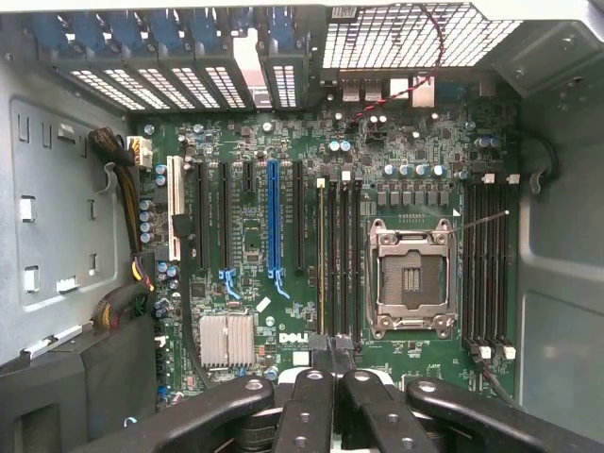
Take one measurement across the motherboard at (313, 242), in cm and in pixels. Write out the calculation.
Physical size ≈ 32.0 cm
Edge pixels: (144, 246), (516, 239)
Apparent size = √((516 − 144)² + (246 − 239)²) = 372 px
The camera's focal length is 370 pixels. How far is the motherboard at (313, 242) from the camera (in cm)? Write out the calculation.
Depth = focal length × physical size / apparent size = 370 × 32.0 / 372 = 31.8 cm
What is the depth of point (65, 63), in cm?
20.9
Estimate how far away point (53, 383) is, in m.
0.193
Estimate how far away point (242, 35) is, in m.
0.203
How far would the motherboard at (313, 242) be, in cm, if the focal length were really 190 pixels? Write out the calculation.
Depth = focal length × physical size / apparent size = 190 × 32.0 / 372 = 16.3 cm
